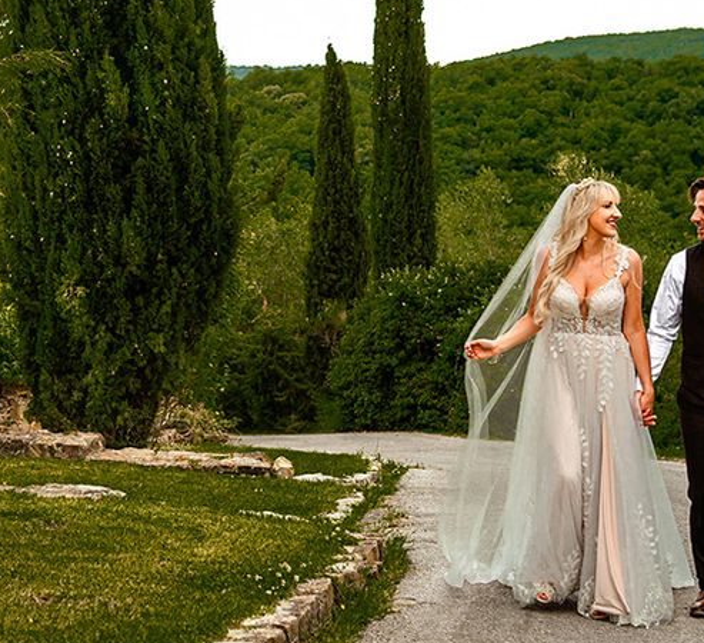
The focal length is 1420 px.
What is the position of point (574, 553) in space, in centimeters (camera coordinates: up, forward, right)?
(-135, 829, 130)

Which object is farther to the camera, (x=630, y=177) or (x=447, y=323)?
(x=630, y=177)

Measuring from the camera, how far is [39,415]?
643 inches

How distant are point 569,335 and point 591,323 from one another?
0.16 m

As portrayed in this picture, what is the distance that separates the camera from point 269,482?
13867 millimetres

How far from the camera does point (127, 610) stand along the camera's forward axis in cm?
690

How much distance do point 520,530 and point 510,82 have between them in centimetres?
4884

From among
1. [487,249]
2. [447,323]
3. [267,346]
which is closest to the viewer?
[447,323]

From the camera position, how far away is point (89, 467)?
13.4 meters

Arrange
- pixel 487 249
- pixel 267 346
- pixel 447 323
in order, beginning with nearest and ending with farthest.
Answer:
pixel 447 323 → pixel 267 346 → pixel 487 249

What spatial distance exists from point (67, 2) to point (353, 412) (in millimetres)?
14345

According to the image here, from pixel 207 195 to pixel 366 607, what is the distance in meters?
8.54

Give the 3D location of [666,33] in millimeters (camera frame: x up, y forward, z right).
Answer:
(15816, 77649, 17271)

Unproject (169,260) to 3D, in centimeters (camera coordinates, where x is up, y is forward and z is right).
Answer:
(68, 1598, -206)

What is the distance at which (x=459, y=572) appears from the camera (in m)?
8.93

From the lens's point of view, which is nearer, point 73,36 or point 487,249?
point 73,36

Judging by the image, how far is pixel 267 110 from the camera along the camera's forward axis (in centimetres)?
5135

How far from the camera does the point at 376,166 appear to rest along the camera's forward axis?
3214 centimetres

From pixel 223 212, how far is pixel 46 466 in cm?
419

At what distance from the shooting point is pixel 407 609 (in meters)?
8.28

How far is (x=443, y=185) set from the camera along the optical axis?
171ft

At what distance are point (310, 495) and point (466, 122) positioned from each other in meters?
42.6
